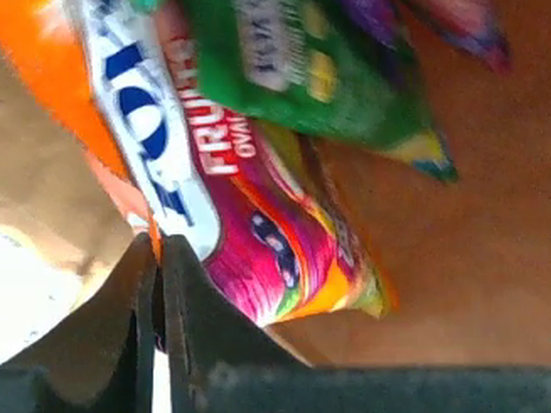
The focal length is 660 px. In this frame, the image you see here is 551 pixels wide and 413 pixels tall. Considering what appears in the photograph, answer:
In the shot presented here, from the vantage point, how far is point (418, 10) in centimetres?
27.1

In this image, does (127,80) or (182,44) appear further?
(182,44)

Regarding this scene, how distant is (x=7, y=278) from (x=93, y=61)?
0.08m

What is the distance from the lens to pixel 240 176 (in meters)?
0.19

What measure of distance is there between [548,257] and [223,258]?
13.8cm

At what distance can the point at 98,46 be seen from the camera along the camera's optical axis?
16.1 cm

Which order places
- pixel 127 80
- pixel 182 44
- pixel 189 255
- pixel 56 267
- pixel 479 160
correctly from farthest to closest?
pixel 479 160 → pixel 56 267 → pixel 182 44 → pixel 127 80 → pixel 189 255

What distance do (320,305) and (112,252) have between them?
76 mm

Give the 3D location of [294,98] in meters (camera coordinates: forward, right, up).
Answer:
(0.212, 0.005, 0.035)

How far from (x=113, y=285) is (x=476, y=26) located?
0.21 meters

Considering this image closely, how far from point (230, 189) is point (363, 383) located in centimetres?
14.9

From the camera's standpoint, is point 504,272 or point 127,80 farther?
point 504,272

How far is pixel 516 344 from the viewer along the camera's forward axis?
0.785 ft

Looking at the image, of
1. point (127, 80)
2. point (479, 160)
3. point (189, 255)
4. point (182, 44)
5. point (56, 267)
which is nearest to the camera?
point (189, 255)

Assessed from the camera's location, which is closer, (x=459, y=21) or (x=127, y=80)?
(x=127, y=80)

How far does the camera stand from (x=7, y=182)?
7.85 inches

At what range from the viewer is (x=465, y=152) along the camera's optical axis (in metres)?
0.30

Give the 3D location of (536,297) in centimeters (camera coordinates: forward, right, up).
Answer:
(24.6, 8.9, -3.1)

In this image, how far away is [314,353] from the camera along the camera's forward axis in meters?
0.28

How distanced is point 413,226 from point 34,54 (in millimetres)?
185

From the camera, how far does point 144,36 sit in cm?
17.6

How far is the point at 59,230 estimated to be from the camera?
21.5 centimetres

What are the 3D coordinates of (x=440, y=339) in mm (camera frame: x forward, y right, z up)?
(257, 60, -49)
